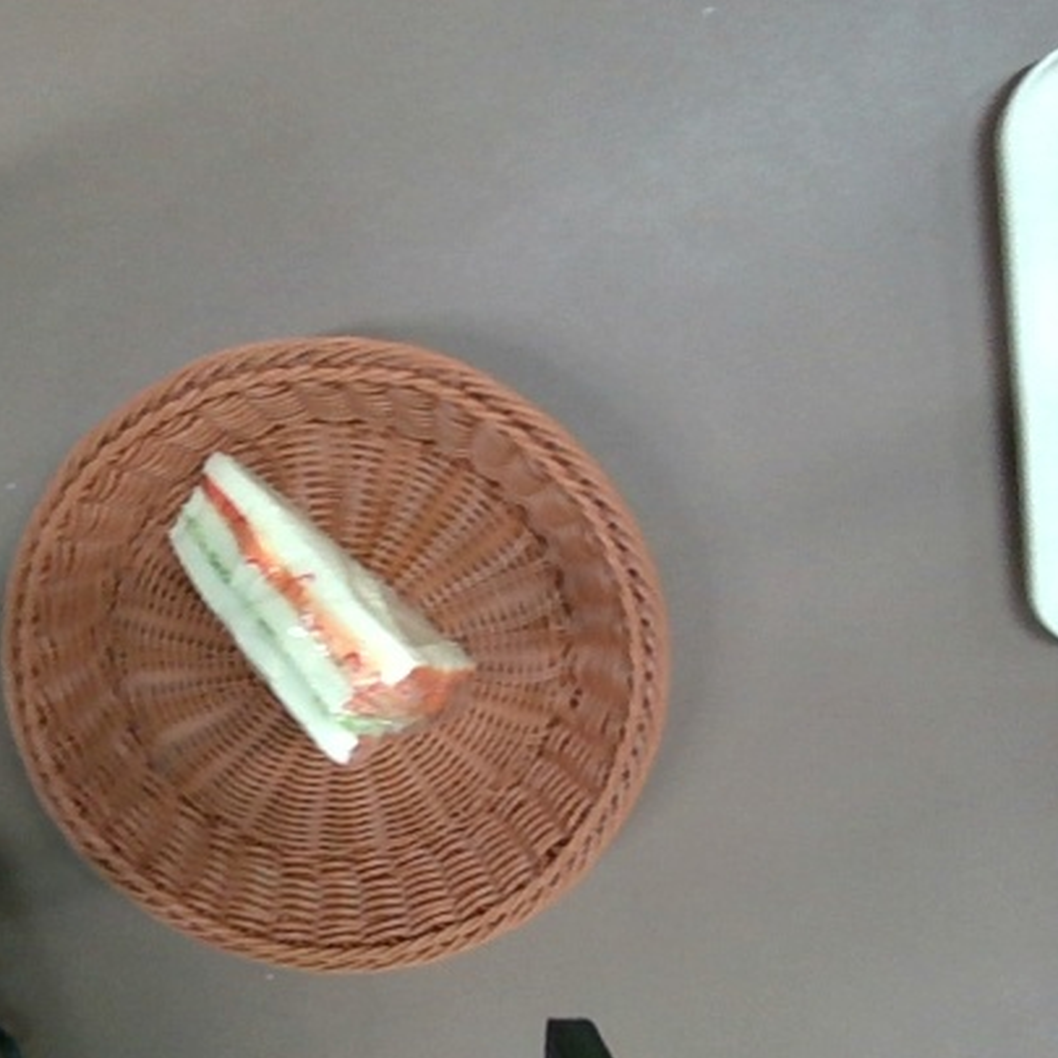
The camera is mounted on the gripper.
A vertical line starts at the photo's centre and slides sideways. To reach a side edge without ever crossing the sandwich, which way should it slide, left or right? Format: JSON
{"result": "right"}
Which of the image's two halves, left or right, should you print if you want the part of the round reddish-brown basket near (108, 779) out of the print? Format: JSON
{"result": "right"}
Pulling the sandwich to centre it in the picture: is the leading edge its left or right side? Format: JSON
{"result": "right"}
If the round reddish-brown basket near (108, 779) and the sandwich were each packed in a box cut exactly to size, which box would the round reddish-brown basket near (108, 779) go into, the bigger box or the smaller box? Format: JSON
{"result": "the bigger box"}
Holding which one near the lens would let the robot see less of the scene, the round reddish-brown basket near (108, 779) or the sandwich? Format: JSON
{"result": "the round reddish-brown basket"}
